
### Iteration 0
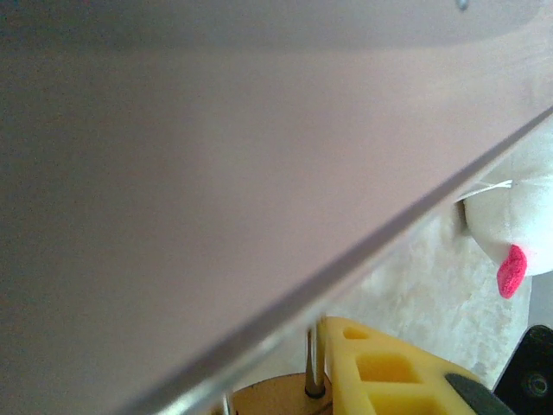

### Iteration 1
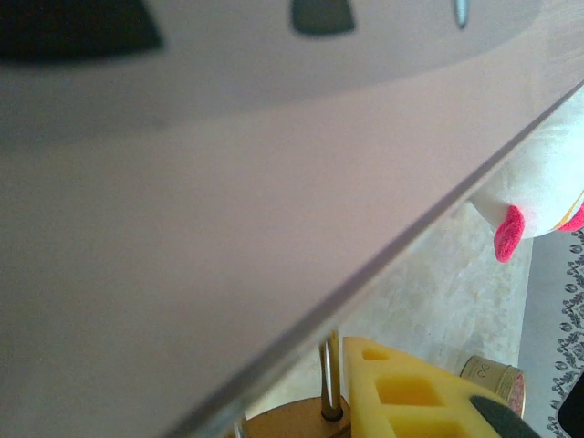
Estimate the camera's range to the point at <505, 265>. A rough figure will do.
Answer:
around 408 millimeters
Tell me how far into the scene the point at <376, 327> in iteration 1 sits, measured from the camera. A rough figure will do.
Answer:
around 204 millimeters
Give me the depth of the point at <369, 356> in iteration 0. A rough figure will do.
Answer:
around 70 millimeters
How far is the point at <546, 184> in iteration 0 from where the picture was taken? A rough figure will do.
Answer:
around 214 millimeters
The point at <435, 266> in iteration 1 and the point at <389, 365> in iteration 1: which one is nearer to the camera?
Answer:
the point at <389, 365> in iteration 1
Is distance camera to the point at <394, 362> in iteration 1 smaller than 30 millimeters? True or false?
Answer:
false
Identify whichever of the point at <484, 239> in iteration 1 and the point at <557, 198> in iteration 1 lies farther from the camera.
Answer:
the point at <484, 239> in iteration 1
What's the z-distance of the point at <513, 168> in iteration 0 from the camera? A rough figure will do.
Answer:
around 226 millimeters
